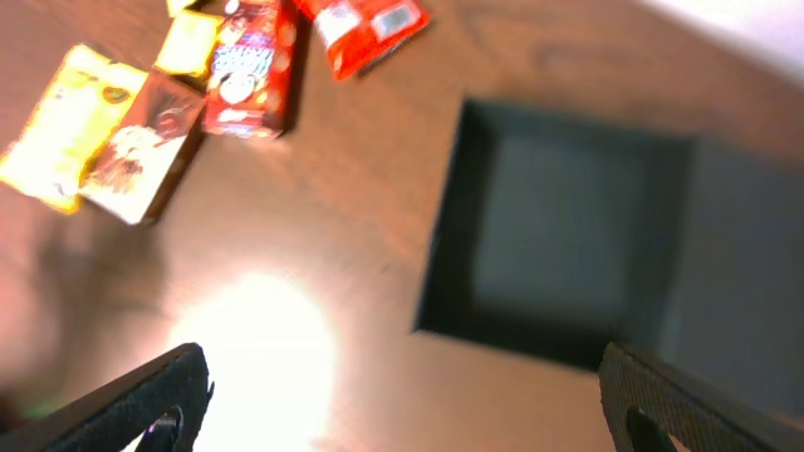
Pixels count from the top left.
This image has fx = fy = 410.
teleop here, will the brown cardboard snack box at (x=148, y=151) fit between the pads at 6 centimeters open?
no

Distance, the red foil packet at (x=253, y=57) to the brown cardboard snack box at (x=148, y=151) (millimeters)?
145 millimeters

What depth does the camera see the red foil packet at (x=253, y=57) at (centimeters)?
39.7 centimeters

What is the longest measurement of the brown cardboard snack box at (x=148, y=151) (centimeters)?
15.0 centimeters

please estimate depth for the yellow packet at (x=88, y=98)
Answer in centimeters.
44.0 centimeters

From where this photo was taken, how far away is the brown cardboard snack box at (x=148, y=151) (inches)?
16.3 inches

